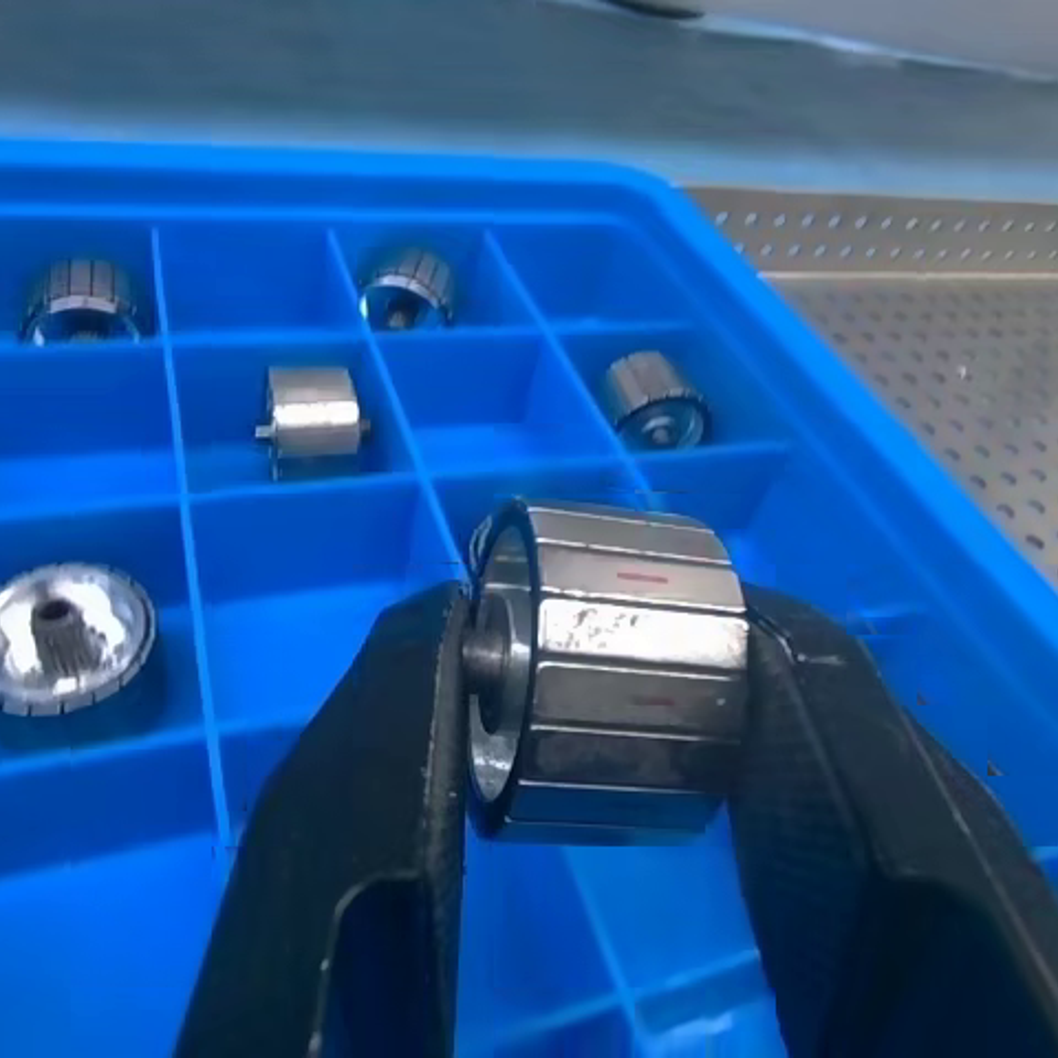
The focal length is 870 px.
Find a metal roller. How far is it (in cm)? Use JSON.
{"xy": [605, 651], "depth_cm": 7.8}
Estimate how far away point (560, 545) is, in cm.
8.3
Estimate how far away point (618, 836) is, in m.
0.085
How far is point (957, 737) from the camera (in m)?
0.180
